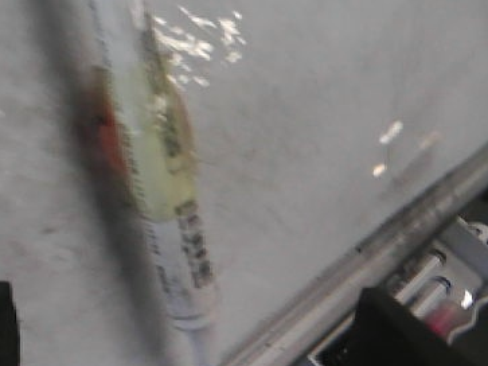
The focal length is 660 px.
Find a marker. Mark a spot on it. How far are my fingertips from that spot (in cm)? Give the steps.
Where the fingertips would meet: at (186, 331), depth ≈ 11.6 cm
Marker: at (153, 132), depth ≈ 16.3 cm
Ahead = object depth - fingertip depth = 16.3 - 11.6 = 4.7 cm
Right of the fingertips ≈ -0.8 cm
Down from the fingertips ≈ -3.6 cm
Total distance = √(ahead² + right² + down²) = √(4.7² + (-0.8)² + (-3.6)²) = 6.0 cm
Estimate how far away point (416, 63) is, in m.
0.298
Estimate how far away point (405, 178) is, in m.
0.288
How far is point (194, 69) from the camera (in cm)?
20.6
